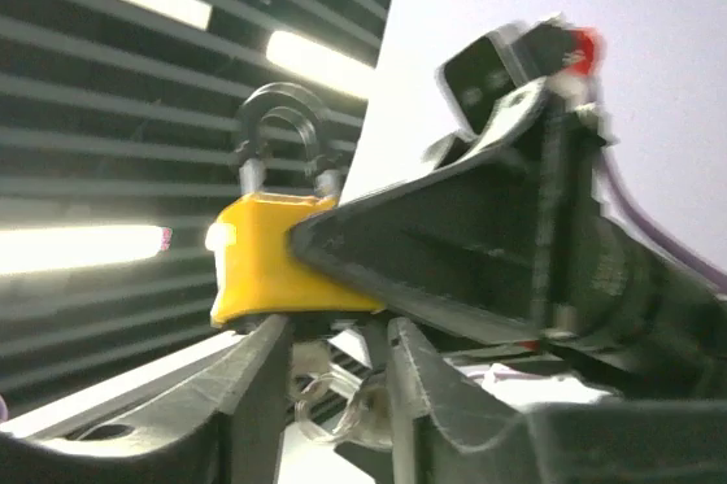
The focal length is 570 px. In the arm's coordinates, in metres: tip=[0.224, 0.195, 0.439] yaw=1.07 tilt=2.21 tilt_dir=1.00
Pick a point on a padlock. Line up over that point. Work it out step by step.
Padlock: at (266, 283)
Where the gripper would land: (341, 325)
Gap right in the image: about -0.005 m
Gap up in the image: about -0.006 m (measured in the arm's xy plane; from this camera angle, the point appears above the landing spot)
Image right, in the arm's axes = (cos(yaw), sin(yaw)) = (cos(1.07), sin(1.07)) = (0.480, 0.877)
Image up, in the arm's axes = (-sin(yaw), cos(yaw)) = (-0.877, 0.480)
Move = gap right * image right + gap up * image up = -0.005 * (0.480, 0.877) + (-0.006) * (-0.877, 0.480) = (0.003, -0.007) m
Target = tip + move = (0.224, 0.195) + (0.003, -0.007) = (0.227, 0.188) m
Length of the move = sqrt(0.003^2 + (-0.007)^2) = 0.008 m
Already lined up (within 0.02 m)? 0.008 < 0.02, so yes
